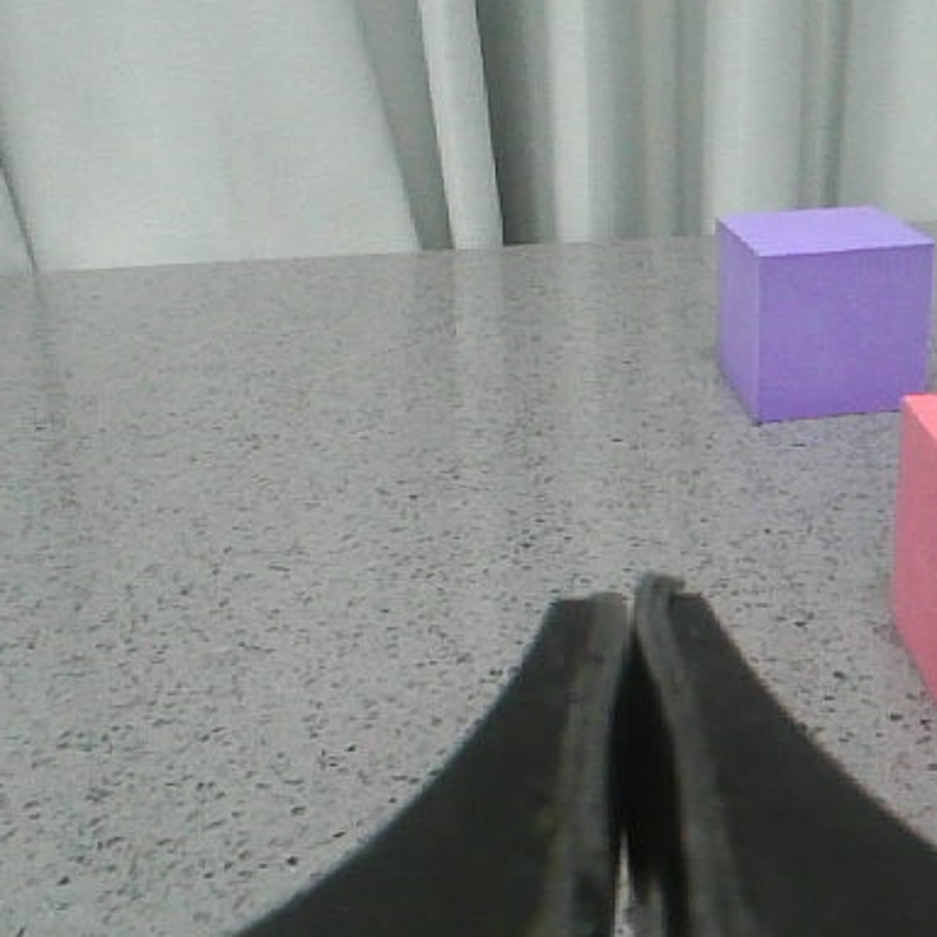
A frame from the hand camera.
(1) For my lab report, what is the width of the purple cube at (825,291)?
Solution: 7.5 centimeters
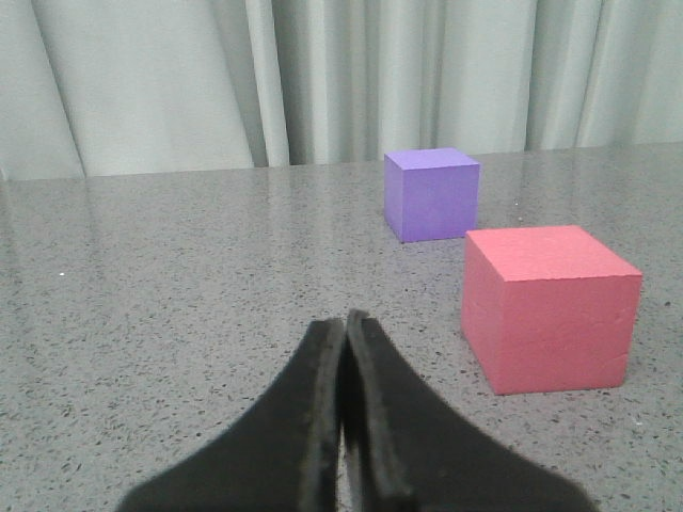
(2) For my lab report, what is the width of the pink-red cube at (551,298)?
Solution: 8.5 centimeters
